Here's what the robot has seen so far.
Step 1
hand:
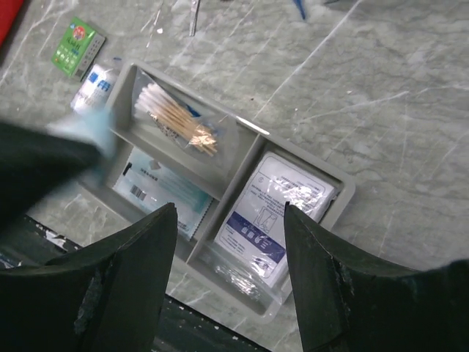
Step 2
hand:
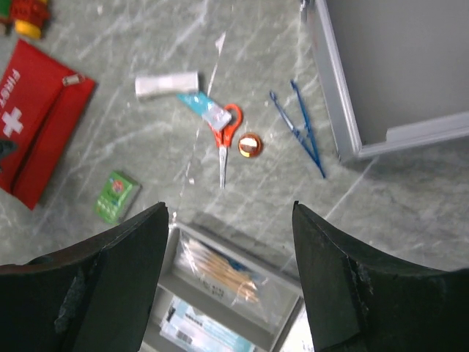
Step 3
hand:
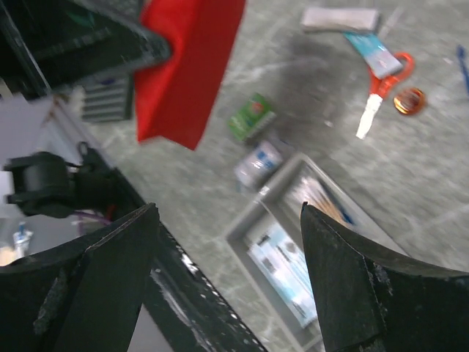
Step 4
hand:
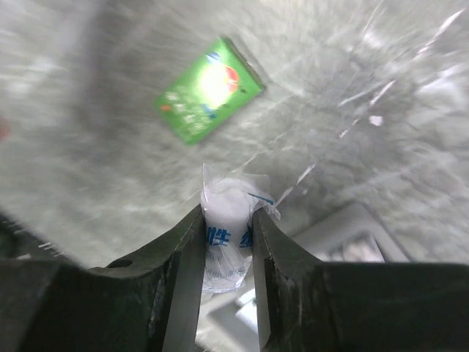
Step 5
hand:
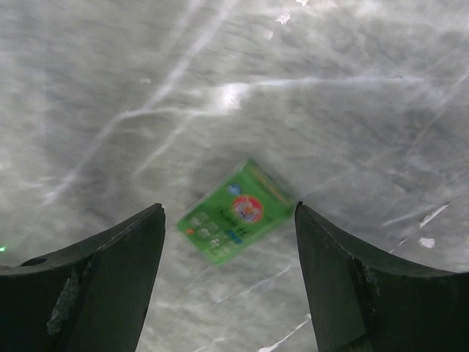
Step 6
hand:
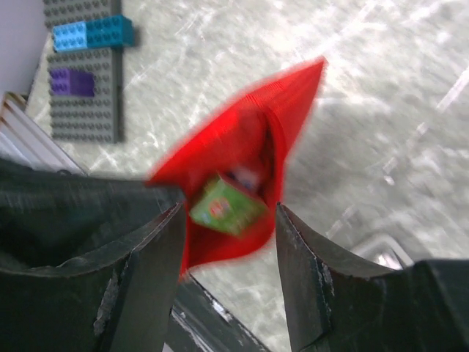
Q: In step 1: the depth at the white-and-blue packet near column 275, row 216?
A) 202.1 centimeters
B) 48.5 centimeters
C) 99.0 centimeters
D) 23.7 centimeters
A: D)
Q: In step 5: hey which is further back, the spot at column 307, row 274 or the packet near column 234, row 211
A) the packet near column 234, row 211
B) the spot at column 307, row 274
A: A)
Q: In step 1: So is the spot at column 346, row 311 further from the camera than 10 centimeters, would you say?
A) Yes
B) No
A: B)
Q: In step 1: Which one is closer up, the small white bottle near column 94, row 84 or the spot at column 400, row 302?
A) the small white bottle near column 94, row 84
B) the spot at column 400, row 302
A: B)
